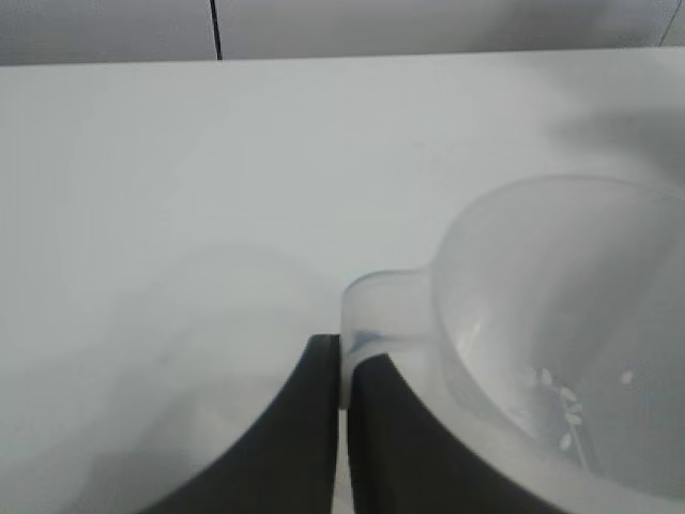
- What distance is point (222, 167) from the camera at? Answer in mm.
- ~299 mm
- What's the camera depth reading for point (279, 47)? Answer in mm.
- ~446 mm
- How far is point (160, 66) away from point (222, 320)? Answer in mm.
- ~220 mm
- If you stretched a string from point (405, 174) straight to point (438, 492), how long would it be? Answer in mm.
- ~243 mm
